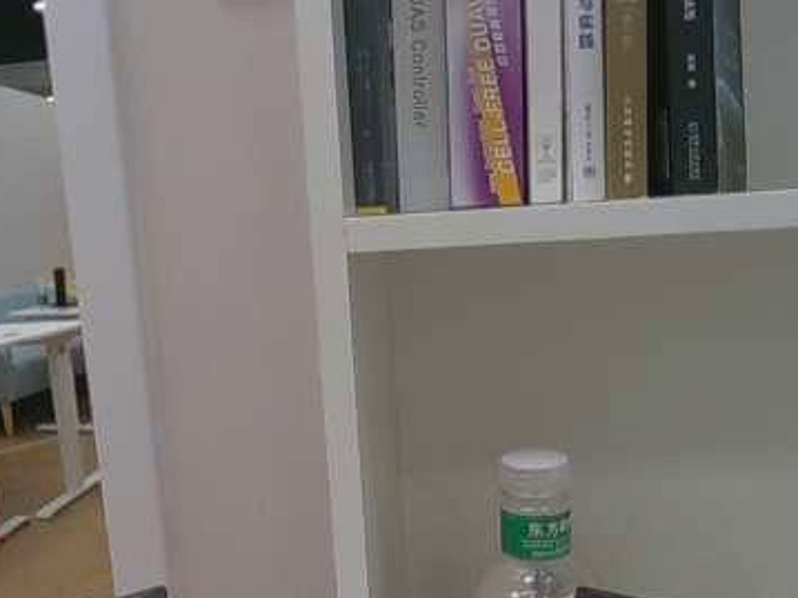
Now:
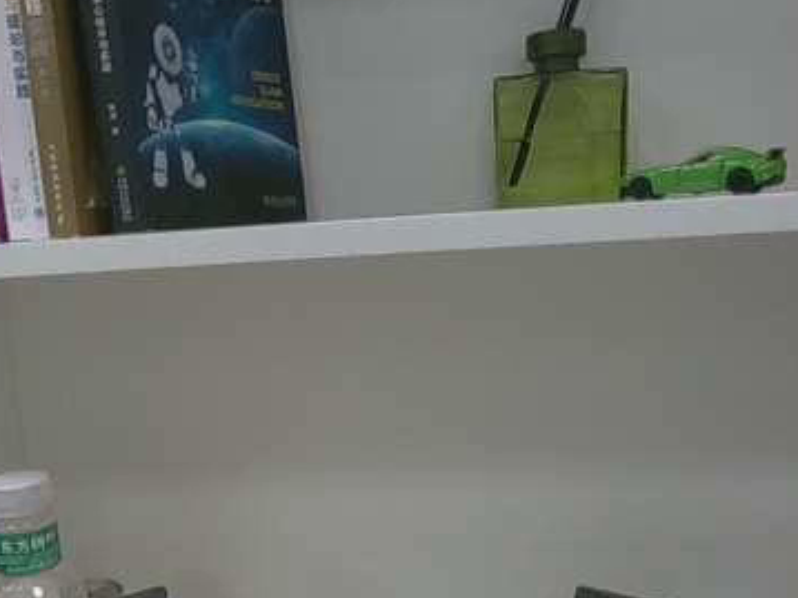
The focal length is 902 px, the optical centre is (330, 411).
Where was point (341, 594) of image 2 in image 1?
[725, 585]
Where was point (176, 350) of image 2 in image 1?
[570, 327]
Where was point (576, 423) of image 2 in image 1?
out of view
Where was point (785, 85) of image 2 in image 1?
out of view
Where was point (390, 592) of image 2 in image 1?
[779, 583]
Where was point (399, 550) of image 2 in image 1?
[794, 538]
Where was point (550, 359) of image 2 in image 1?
out of view
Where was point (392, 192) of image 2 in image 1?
out of view
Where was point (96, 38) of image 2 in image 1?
out of view
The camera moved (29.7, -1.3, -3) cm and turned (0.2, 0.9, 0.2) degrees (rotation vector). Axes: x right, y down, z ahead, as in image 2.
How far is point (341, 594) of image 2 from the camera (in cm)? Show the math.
In image 1: (725, 585)
Lens distortion: small
Without the rotation = (725, 585) rotated by (-0.2, -0.9, -0.2) degrees = (709, 586)
Disparity in x = 709 - 341 = 368 px
Pixels from centre = 709 - 330 = 379 px
Depth = (focal length × move right - pixels from centre × move ahead) / disparity = (902 × 29.7 - 379 × (-3)) / 368 = (26789.4 - (-1137)) / 368 = 27926.4 / 368 = 75.9 cm
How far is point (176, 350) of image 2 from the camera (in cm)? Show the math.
In image 1: (570, 327)
Lens distortion: small
Without the rotation = (570, 327) rotated by (-0.2, -0.9, -0.2) degrees = (555, 330)
Disparity in x = 555 - 176 = 379 px
Pixels from centre = 555 - 330 = 225 px
Depth = (focal length × move right - pixels from centre × move ahead) / disparity = (902 × 29.7 - 225 × (-3)) / 379 = (26789.4 - (-675)) / 379 = 27464.4 / 379 = 72.5 cm
